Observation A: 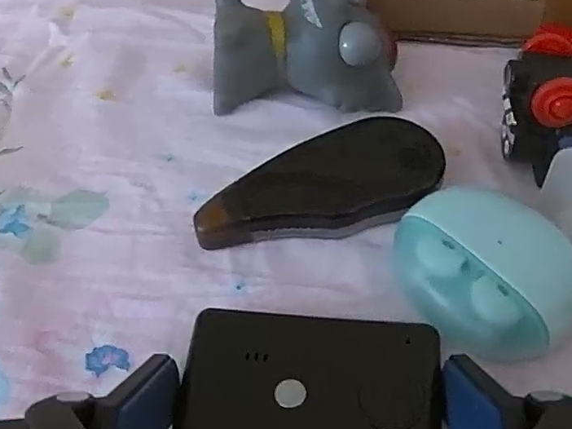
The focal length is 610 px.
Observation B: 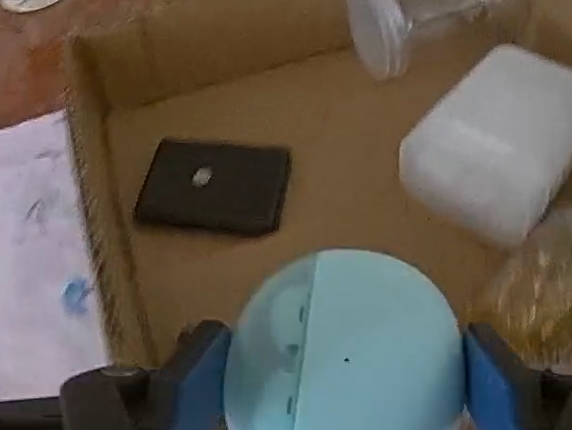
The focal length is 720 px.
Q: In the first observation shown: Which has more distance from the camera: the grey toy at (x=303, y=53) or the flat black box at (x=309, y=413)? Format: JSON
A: {"answer": "grey toy"}
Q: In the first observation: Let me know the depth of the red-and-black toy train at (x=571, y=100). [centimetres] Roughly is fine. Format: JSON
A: {"answer_cm": 17}
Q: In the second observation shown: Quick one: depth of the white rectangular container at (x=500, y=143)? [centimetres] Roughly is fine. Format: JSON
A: {"answer_cm": 29}
